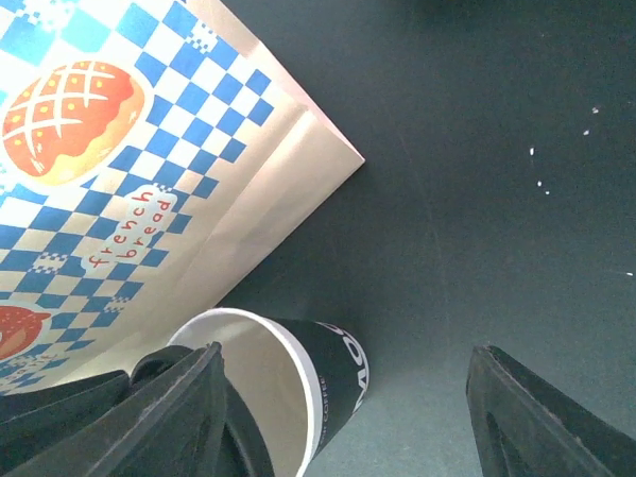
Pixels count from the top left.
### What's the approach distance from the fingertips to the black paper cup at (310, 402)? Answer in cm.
It's 5cm.

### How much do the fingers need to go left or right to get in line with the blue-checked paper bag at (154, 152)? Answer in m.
0.08m to the left, approximately.

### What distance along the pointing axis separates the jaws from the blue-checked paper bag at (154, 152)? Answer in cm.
10cm in the pointing direction.

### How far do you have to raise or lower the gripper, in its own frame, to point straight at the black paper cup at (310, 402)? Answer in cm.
Shift 7cm down.

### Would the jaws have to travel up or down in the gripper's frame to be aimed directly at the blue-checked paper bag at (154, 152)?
Shift up.

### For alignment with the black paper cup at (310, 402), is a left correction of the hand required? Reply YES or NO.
YES.

